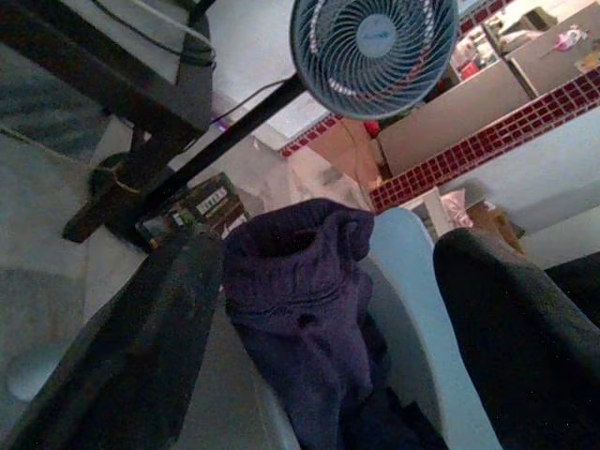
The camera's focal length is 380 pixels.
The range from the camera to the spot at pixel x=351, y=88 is 672 mm.
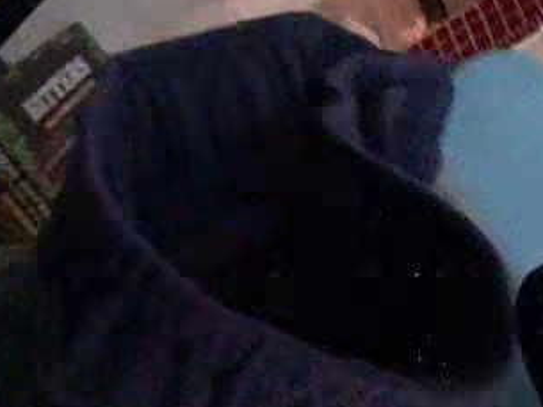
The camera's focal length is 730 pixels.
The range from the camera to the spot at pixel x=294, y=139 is 186 mm.
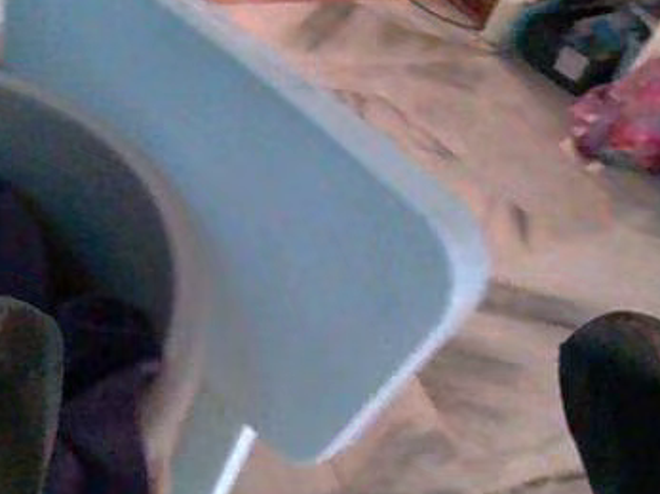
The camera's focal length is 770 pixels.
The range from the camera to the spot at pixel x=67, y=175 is 443 mm.
